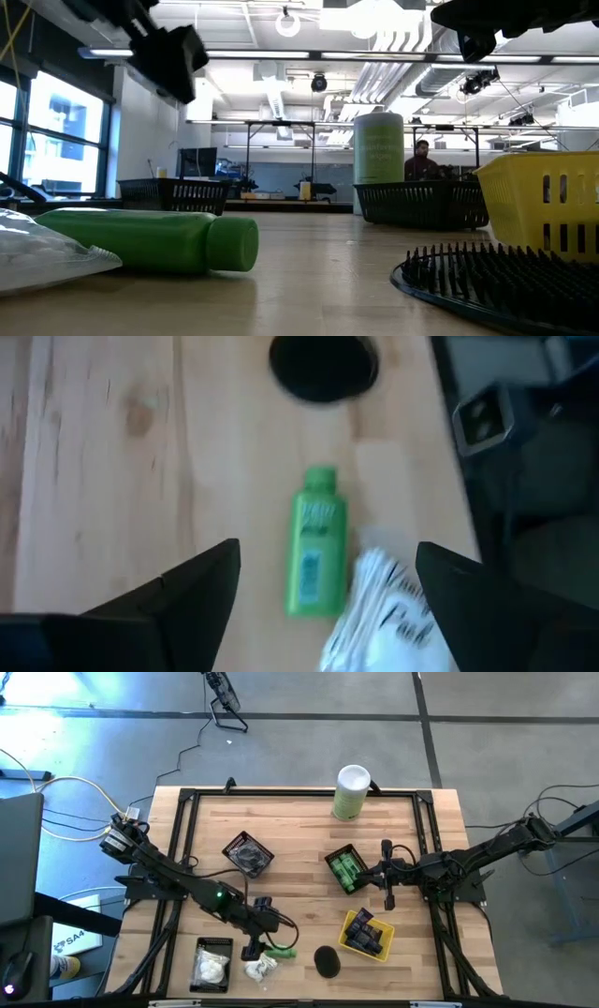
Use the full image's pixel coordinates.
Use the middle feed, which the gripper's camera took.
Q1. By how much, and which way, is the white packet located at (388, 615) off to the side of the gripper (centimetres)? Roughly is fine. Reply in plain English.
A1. The arm's lateral step to align the jaws with the white packet located at (388, 615) is 4 cm right.

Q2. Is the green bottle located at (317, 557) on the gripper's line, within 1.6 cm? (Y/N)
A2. N

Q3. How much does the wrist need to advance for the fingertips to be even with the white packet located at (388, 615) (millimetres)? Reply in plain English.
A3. In the gripper's forward direction, the gap from the tips to the white packet located at (388, 615) measures 60 mm.

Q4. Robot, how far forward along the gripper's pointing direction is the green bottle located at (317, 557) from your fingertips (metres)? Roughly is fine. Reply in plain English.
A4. In the pointing direction, the distance still to close between the jaws and the green bottle located at (317, 557) is 0.07 m.

